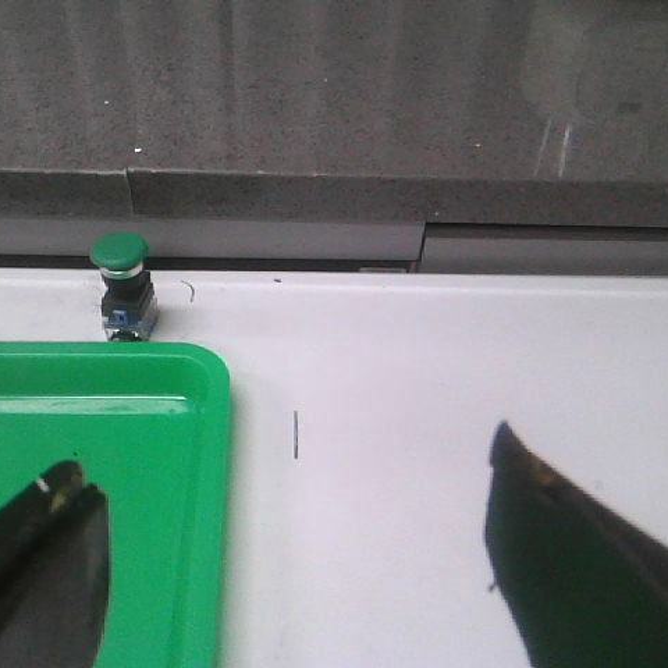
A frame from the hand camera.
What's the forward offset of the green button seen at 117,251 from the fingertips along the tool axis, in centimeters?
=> 34.8 centimeters
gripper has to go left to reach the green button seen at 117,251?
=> Yes
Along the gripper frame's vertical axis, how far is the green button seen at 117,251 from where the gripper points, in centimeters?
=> 4.8 centimeters down
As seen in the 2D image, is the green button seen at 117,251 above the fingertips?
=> Yes
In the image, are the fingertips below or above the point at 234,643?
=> Above
